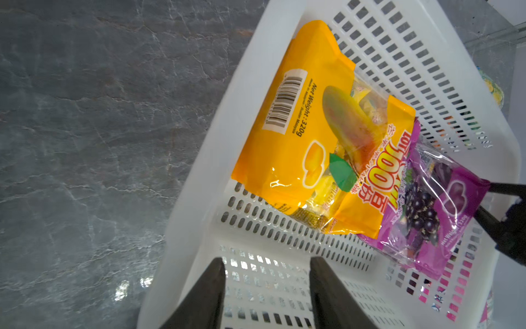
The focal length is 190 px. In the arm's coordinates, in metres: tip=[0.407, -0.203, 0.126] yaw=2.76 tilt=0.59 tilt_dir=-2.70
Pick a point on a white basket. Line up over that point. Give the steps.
White basket: pixel (399, 39)
Where the gripper would land: (222, 209)
Gap right in the picture ~ 0.132 m
Gap up in the picture ~ 0.144 m
Picture right, in the arm's axes = (cos(yaw), sin(yaw)) = (cos(2.76), sin(2.76)) = (-0.928, 0.372)
Picture up, in the arm's axes = (-sin(yaw), cos(yaw)) = (-0.372, -0.928)
Move = gap right * picture right + gap up * picture up = 0.132 * (-0.928, 0.372) + 0.144 * (-0.372, -0.928) = (-0.176, -0.085) m
Goal = tip + move = (0.407, -0.203) + (-0.176, -0.085) = (0.231, -0.288) m
Distance to move = sqrt((-0.176)**2 + (-0.085)**2) = 0.195 m
Lined up before the move (within 0.02 m)? 0.195 >= 0.02, so no
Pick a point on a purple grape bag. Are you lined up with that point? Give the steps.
Purple grape bag: pixel (442, 192)
Where the gripper would land: (222, 209)
Gap right in the picture ~ 0.223 m
Gap up in the picture ~ 0.013 m
Picture right, in the arm's axes = (cos(yaw), sin(yaw)) = (cos(2.76), sin(2.76)) = (-0.928, 0.372)
Picture up, in the arm's axes = (-sin(yaw), cos(yaw)) = (-0.372, -0.928)
Move = gap right * picture right + gap up * picture up = 0.223 * (-0.928, 0.372) + 0.013 * (-0.372, -0.928) = (-0.212, 0.071) m
Goal = tip + move = (0.407, -0.203) + (-0.212, 0.071) = (0.195, -0.132) m
Distance to move = sqrt((-0.212)**2 + 0.071**2) = 0.224 m
Lined up (within 0.02 m)? 0.224 >= 0.02, so no
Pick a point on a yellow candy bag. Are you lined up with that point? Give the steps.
Yellow candy bag: pixel (327, 127)
Where the gripper would land: (222, 209)
Gap right in the picture ~ 0.069 m
Gap up in the picture ~ 0.074 m
Picture right, in the arm's axes = (cos(yaw), sin(yaw)) = (cos(2.76), sin(2.76)) = (-0.928, 0.372)
Picture up, in the arm's axes = (-sin(yaw), cos(yaw)) = (-0.372, -0.928)
Move = gap right * picture right + gap up * picture up = 0.069 * (-0.928, 0.372) + 0.074 * (-0.372, -0.928) = (-0.092, -0.043) m
Goal = tip + move = (0.407, -0.203) + (-0.092, -0.043) = (0.315, -0.246) m
Distance to move = sqrt((-0.092)**2 + (-0.043)**2) = 0.102 m
Lined up (within 0.02 m)? 0.102 >= 0.02, so no
